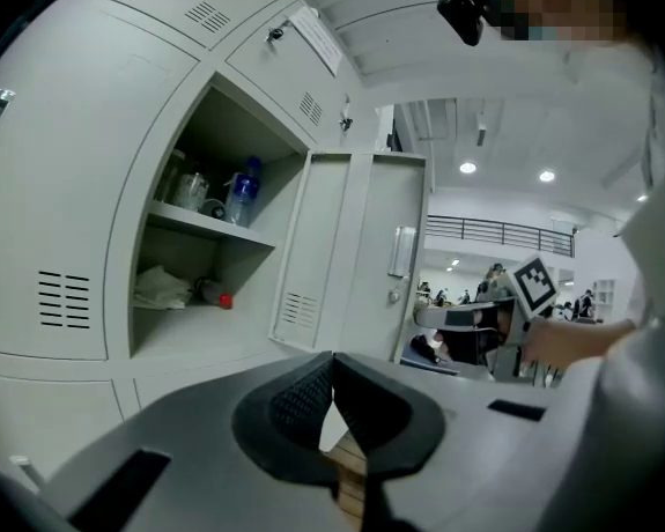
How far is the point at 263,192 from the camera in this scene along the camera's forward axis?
17.87 inches

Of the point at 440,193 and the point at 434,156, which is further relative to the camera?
the point at 440,193

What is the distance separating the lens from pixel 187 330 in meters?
0.27

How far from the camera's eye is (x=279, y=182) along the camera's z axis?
425 millimetres

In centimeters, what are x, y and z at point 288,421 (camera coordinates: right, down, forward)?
(-1.8, 6.5, 5.8)

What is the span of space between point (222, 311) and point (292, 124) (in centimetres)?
48.6

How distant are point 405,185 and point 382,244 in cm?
12.8

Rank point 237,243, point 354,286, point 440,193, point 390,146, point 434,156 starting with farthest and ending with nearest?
1. point 440,193
2. point 434,156
3. point 390,146
4. point 237,243
5. point 354,286

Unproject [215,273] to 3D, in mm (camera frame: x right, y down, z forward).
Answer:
(-401, 26, 535)

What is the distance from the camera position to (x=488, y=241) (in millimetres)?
5070

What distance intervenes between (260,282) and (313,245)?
0.562 feet

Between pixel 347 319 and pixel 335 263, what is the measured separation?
109 millimetres

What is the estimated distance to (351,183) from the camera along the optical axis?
0.33 m

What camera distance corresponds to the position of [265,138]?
1.106ft

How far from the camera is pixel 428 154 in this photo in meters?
4.79

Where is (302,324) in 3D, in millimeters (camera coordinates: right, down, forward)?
(-60, 118, 338)

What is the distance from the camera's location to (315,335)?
0.33 m

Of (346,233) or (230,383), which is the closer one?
(230,383)

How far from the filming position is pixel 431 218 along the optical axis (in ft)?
20.79

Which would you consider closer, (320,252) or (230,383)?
(230,383)

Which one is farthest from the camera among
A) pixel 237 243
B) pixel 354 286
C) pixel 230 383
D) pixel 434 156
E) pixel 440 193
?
pixel 440 193

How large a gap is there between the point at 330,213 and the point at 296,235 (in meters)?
0.08

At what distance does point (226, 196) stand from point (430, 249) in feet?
23.30
